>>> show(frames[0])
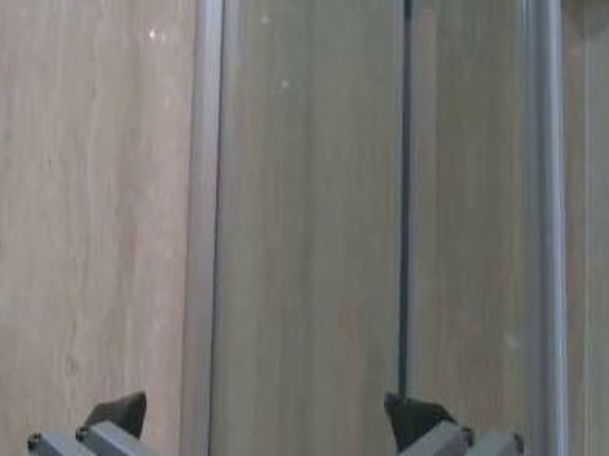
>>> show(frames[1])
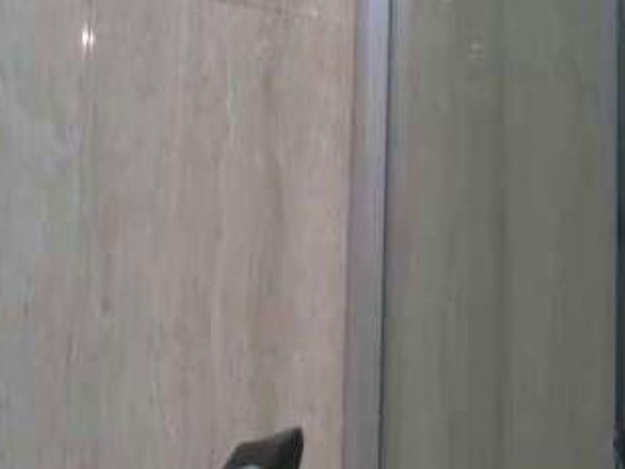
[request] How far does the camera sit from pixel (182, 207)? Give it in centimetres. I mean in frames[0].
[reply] 68.9
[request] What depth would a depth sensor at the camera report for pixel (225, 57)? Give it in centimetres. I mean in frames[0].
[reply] 69.3
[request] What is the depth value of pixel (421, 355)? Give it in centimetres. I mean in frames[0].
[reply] 36.1
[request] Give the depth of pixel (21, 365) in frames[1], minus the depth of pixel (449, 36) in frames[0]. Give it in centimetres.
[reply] 27.5
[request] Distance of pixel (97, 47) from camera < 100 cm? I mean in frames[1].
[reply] Yep
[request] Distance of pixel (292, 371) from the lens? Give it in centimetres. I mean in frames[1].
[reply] 70.0
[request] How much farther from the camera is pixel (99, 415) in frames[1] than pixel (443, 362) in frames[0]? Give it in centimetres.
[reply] 30.0
